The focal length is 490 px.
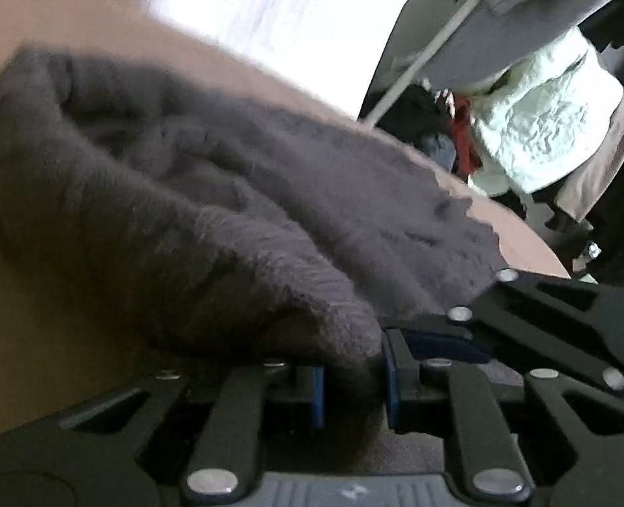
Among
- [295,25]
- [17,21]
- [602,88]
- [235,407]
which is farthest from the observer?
[602,88]

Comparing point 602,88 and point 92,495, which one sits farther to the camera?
point 602,88

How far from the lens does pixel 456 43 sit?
3.140 ft

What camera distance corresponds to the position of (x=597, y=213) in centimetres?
151.6

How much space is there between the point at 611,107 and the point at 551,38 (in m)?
0.441

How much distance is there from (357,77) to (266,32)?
0.202m

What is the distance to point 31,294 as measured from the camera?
203 mm

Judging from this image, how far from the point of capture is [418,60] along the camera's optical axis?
1000 mm

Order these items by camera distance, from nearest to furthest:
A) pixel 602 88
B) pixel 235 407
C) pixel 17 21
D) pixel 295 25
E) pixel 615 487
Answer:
pixel 615 487 < pixel 235 407 < pixel 17 21 < pixel 295 25 < pixel 602 88

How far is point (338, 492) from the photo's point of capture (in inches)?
2.44

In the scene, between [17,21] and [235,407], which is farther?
[17,21]

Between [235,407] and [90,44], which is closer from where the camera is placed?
[235,407]

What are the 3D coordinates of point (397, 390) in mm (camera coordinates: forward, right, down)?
(99, 18, 29)

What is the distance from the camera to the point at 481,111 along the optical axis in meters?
1.199

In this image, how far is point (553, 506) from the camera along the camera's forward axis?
53 mm

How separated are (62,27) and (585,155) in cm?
130.7

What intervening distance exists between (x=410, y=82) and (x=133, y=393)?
1084mm

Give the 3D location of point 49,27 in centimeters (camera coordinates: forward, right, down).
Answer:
(34.3, -23.5, -19.3)

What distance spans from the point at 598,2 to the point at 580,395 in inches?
39.61

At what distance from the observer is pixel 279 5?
699 millimetres

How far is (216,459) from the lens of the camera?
0.068 meters

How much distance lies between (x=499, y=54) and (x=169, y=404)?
1047 millimetres

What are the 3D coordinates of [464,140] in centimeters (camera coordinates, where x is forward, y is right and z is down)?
(122.0, 40.5, -30.3)
